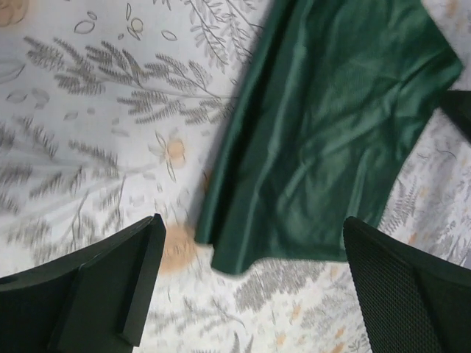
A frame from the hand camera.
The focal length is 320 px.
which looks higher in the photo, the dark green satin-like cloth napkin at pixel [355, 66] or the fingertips the dark green satin-like cloth napkin at pixel [355, 66]
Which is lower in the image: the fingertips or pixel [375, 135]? the fingertips
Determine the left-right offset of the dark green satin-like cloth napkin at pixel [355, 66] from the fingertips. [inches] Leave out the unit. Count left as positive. -3.2
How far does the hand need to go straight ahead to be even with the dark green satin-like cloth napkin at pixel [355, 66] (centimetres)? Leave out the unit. 14.8
